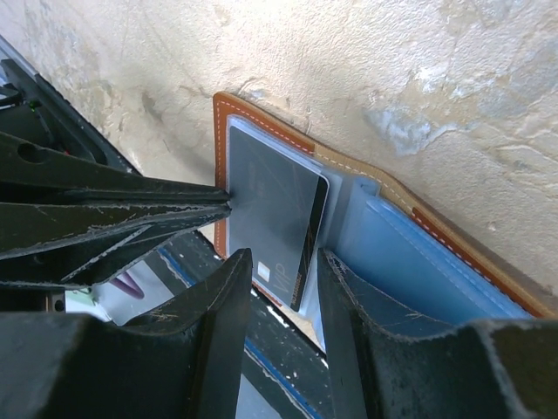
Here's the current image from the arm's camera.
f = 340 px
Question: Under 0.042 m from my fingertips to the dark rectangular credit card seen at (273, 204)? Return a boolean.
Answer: True

